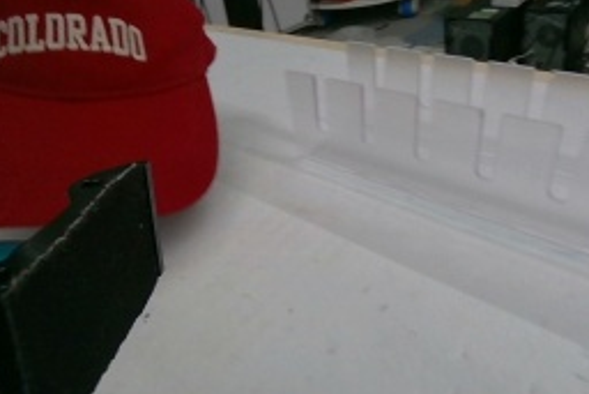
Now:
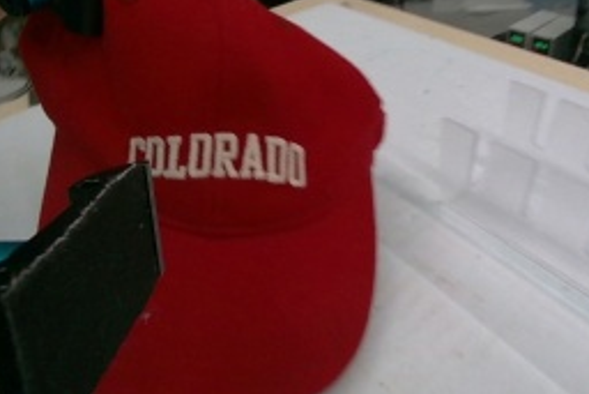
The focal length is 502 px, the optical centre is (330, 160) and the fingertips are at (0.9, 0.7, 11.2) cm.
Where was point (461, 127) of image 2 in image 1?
[302, 77]
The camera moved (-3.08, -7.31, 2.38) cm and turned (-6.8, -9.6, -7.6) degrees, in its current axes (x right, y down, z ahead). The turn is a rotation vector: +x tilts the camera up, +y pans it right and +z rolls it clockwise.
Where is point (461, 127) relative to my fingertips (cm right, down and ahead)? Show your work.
Same point in image 1: (302, 77)
Lens distortion: small
Corrected for the turn = (302, 77) rotated by (6.8, 9.6, 7.6) degrees = (402, 16)
Parallax in y = 16 - 127 = -111 px
Pixels from centre = 16 - 160 = -144 px
Depth = (focal length · move down - pixels from centre · move ahead) / parallax = (502 · (-7.31) - (-144) · 2.38) / (-111) = (-3669.62 - (-342.72)) / (-111) = -3326.9 / (-111) = 30.0 cm
Right of the camera = (x - centre x) · depth / focal length = (461 - 330) · 30.0 / 502 = 7.8 cm
Down from the camera = (y - centre y) · depth / focal length = (127 - 160) · 30.0 / 502 = -2.0 cm
Offset = (right, down, depth) - fingertips = (7.8, -2.0, 30.0) - (0.9, 0.7, 11.2) = (6.9, -2.7, 18.8) cm
Between the fingers? no
